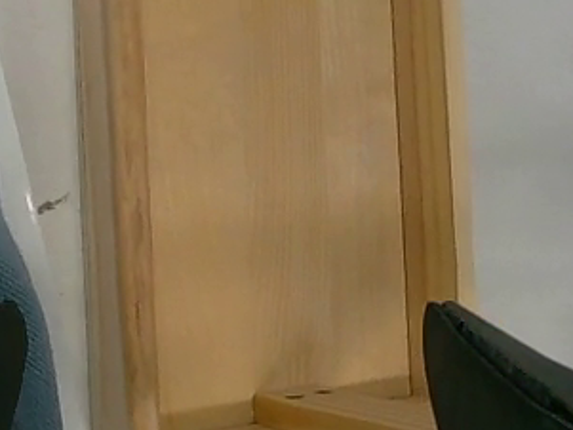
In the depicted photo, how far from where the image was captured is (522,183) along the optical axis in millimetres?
595

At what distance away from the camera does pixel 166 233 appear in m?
0.41

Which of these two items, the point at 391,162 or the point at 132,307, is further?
the point at 391,162

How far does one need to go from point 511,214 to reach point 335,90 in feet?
0.62

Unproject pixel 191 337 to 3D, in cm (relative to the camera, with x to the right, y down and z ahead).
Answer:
(-5.3, 6.8, 41.5)

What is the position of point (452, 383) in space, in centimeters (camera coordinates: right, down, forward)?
(2.9, 3.0, 13.2)

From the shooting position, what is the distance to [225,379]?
426 millimetres

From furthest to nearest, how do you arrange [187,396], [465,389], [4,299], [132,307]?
1. [187,396]
2. [132,307]
3. [4,299]
4. [465,389]

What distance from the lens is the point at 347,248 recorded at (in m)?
0.48

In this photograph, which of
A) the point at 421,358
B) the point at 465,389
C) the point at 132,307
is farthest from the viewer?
the point at 421,358

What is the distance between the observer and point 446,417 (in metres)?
0.14

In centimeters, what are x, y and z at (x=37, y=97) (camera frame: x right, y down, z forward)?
(-12.9, -6.0, 38.1)

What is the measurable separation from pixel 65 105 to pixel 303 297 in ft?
0.59

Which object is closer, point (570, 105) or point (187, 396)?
point (187, 396)

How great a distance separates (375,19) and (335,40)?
4.0cm

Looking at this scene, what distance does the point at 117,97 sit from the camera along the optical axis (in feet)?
1.18

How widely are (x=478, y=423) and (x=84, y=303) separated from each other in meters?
0.30

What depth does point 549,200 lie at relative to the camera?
0.61 m

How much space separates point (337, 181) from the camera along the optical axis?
48.2 centimetres

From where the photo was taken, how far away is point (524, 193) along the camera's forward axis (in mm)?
596

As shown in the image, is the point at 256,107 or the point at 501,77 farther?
the point at 501,77

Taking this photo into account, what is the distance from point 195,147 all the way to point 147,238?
8.0cm

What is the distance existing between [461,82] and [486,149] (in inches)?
3.92
